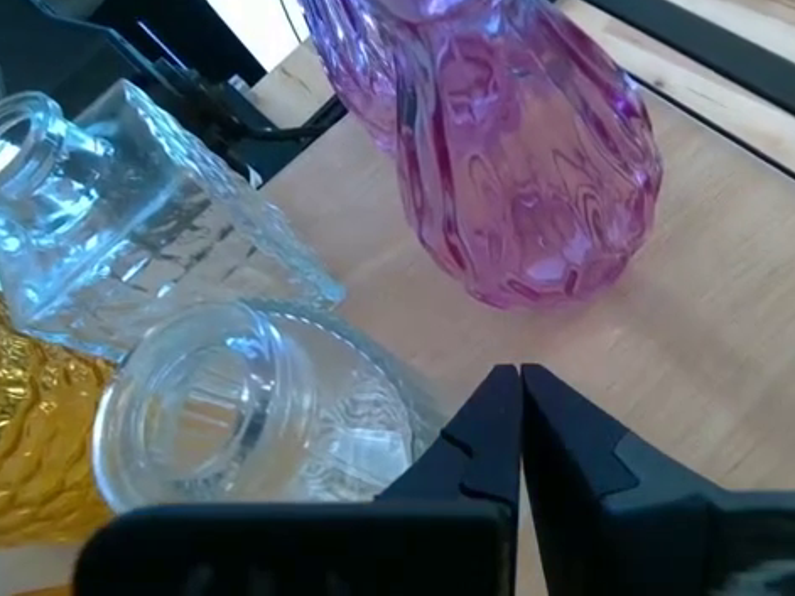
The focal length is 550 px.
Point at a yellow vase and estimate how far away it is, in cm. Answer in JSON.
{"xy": [9, 387], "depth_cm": 13.2}
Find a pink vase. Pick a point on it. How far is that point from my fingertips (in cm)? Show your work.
Where the fingertips would meet: pixel (519, 385), depth ~ 10.9 cm
Pink vase: pixel (530, 167), depth ~ 10.5 cm
Ahead = object depth - fingertip depth = 10.5 - 10.9 = -0.4 cm
Right of the fingertips ~ 0.2 cm
Down from the fingertips ~ -4.2 cm
Straight-line distance = sqrt(ahead**2 + right**2 + down**2) = sqrt((-0.4)**2 + 0.2**2 + (-4.2)**2) = 4.2 cm
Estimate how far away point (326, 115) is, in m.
0.422
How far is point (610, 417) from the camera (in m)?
0.078
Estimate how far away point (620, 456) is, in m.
0.067
